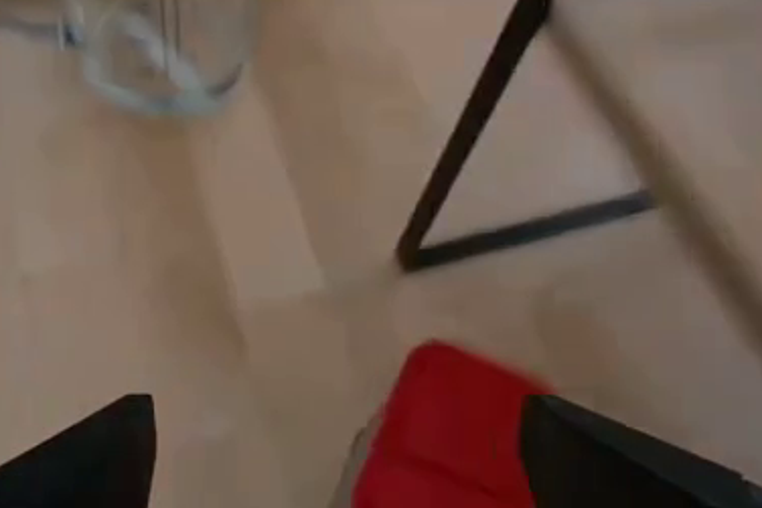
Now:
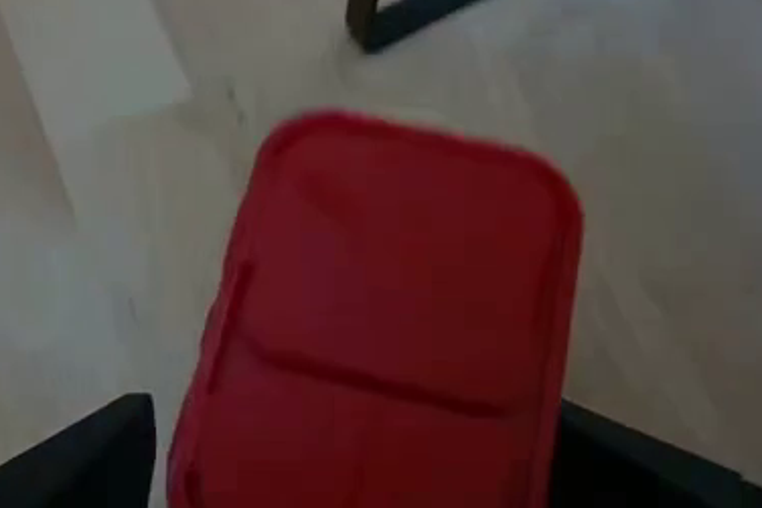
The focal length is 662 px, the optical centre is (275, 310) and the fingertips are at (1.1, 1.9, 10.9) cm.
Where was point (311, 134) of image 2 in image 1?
[437, 357]
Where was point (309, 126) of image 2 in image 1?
[436, 353]
